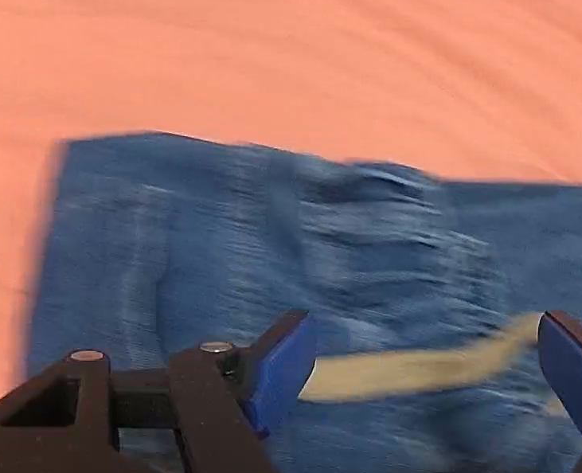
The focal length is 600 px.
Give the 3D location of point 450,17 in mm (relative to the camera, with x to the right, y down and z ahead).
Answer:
(118, -168, 427)

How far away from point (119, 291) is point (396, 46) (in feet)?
0.868

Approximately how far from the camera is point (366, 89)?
372mm

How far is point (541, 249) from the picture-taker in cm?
30.0

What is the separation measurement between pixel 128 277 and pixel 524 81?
0.298 meters

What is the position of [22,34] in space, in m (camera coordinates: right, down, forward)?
(-0.204, -0.140, 0.395)

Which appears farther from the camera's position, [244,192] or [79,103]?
[79,103]

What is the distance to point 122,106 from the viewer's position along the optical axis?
0.355 meters

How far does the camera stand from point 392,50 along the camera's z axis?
0.398m

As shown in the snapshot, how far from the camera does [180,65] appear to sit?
14.90 inches

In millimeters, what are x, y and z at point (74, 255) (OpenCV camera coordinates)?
(-97, 9, 255)

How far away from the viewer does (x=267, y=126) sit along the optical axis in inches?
13.73

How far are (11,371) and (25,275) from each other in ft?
0.169

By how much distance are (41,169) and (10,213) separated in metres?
0.033

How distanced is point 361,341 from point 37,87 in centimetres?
27.1

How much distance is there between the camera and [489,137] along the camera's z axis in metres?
0.352

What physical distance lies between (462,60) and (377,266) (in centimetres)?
21.1

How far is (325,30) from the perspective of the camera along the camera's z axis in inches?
16.07

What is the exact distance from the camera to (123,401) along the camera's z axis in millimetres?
97

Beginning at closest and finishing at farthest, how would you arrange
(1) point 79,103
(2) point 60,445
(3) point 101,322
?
1. (2) point 60,445
2. (3) point 101,322
3. (1) point 79,103

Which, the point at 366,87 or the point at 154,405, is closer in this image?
the point at 154,405

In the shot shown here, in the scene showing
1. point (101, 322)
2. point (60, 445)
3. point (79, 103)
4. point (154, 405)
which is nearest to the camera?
point (60, 445)

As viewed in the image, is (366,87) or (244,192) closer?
(244,192)
